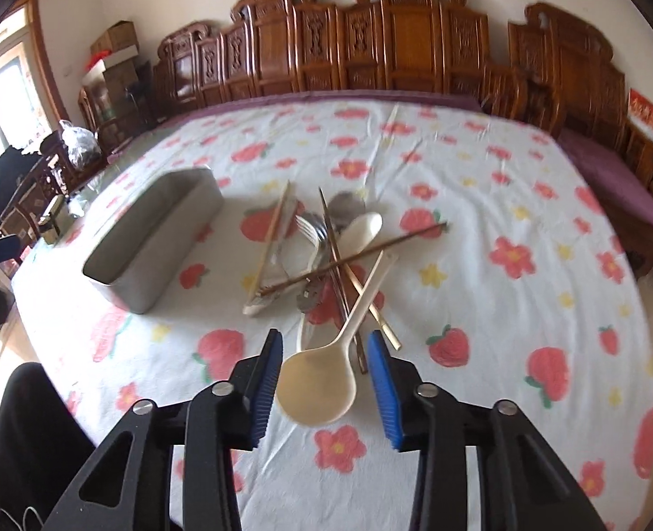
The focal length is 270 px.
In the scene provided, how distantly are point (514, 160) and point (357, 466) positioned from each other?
0.488 meters

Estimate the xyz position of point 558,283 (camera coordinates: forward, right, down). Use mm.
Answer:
(204, 239, 17)

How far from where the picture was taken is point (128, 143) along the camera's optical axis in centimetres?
122.6

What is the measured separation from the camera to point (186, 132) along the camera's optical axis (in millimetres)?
676

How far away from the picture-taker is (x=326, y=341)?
0.680 ft

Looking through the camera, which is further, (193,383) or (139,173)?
(139,173)

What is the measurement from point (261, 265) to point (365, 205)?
13.1 cm

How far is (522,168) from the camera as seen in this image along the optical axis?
0.344m

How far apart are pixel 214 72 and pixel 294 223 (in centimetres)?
159.2

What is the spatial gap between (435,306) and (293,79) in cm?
139.2

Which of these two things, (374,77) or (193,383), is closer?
(193,383)

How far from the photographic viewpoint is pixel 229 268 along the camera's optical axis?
274 millimetres

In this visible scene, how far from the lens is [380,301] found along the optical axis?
0.226m

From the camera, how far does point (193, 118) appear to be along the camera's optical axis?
4.117 ft

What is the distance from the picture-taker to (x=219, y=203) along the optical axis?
1.135 feet

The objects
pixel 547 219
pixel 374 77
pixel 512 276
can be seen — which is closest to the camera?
pixel 512 276

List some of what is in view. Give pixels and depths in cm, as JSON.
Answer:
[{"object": "table", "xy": [481, 220], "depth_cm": 27.3}, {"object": "cream spoon", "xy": [320, 386], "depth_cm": 17.1}]

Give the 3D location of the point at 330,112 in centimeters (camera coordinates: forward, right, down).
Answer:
(55.7, 0.9, -35.1)
